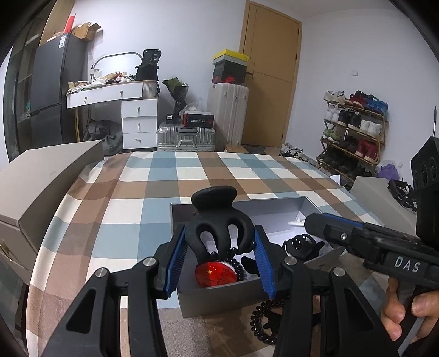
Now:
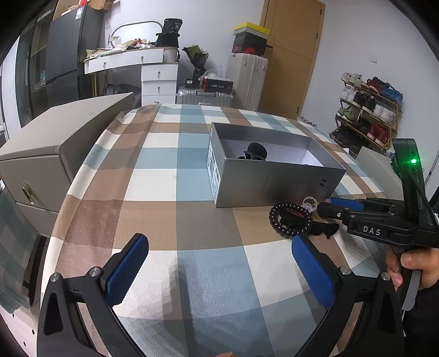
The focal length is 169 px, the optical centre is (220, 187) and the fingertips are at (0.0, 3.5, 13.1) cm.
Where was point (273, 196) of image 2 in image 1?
[255, 296]
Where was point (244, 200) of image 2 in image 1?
[217, 310]
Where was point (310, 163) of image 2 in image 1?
[302, 233]
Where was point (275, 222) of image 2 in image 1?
[257, 329]
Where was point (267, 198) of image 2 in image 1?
[248, 300]
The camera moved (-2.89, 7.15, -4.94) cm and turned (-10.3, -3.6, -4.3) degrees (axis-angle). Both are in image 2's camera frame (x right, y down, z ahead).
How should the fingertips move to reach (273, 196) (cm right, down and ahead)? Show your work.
Same point in image 1: (255, 296)
Lens distortion: too large to triangulate
Depth: about 19.5 cm
Right of the camera: about 6.4 cm
Down from the camera: about 1.1 cm
From the fingertips = (right, down, depth) - fingertips = (6.4, 1.1, 19.5) - (0.0, 3.5, 13.1) = (6.4, -2.4, 6.4) cm
Between the fingers? no
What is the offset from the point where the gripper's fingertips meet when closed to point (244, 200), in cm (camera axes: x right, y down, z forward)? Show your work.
Same point in image 1: (217, 310)
Lens distortion: too large to triangulate
Depth: about 19.0 cm
Right of the camera = (x - centre x) * depth / focal length = (244 - 220) * 19.0 / 169 = 2.7 cm
Down from the camera = (y - centre y) * depth / focal length = (200 - 187) * 19.0 / 169 = 1.5 cm
From the fingertips = (right, down, depth) - fingertips = (2.7, 1.5, 19.0) - (0.0, 3.5, 13.1) = (2.7, -2.0, 5.9) cm
Between the fingers? no
